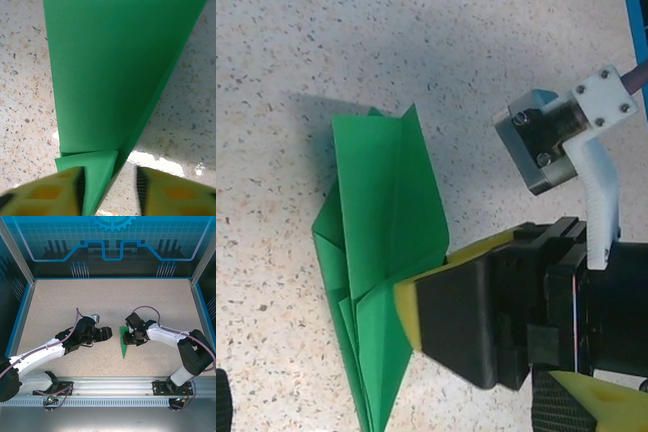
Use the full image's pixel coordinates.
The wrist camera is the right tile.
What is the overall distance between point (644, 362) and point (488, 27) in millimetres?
308

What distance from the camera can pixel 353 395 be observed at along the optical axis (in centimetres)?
25.1

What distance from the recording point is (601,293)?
190 millimetres

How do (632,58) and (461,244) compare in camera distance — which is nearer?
(461,244)

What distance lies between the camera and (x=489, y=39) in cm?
39.7

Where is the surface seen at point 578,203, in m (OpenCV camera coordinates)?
(0.142, -0.012, 0.464)

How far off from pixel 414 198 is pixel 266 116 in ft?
0.312

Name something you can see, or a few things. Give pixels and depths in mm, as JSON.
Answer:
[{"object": "plane", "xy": [375, 229], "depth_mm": 261}]

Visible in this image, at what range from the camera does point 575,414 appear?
0.255ft

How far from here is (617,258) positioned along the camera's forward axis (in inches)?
7.71

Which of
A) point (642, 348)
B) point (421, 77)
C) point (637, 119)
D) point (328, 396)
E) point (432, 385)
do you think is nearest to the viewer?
point (642, 348)

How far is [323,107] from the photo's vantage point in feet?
0.877

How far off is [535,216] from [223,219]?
0.273 metres

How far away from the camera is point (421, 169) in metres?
0.267

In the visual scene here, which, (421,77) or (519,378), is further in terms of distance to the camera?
(421,77)

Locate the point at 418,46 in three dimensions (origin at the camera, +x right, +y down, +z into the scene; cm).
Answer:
(-1.0, -12.4, 33.4)

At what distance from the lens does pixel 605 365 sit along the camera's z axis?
0.633ft

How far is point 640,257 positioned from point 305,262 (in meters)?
0.162
